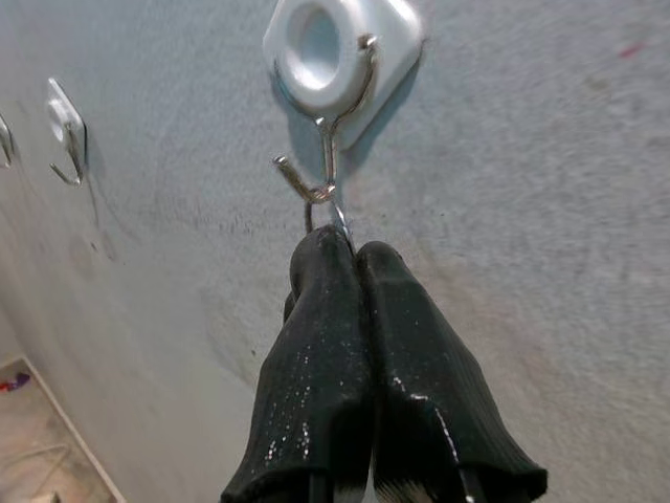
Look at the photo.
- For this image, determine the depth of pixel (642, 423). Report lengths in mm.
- Roughly 100 millimeters from the viewpoint.
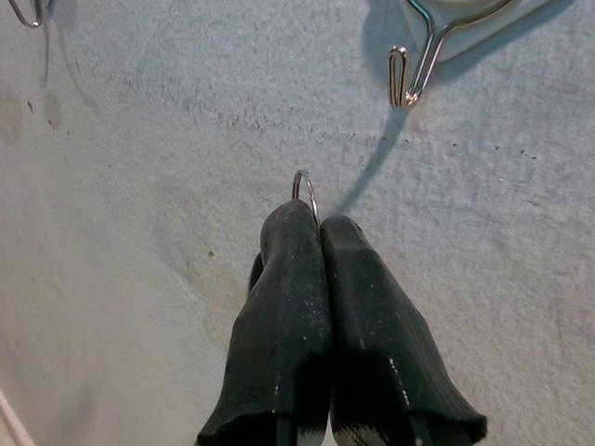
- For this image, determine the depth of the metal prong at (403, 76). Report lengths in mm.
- Roughly 111 millimeters from the viewpoint.
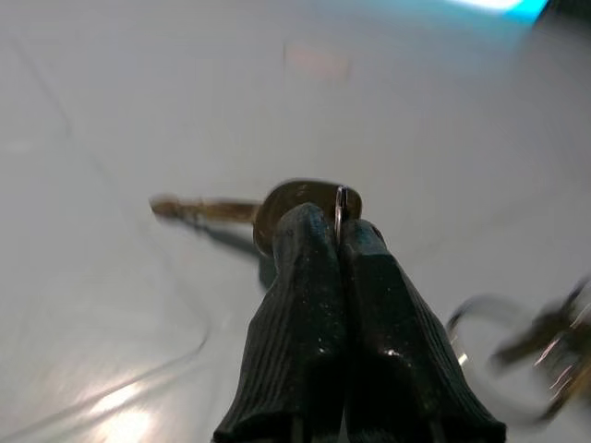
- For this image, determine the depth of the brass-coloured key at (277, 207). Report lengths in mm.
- Roughly 133 millimeters from the viewpoint.
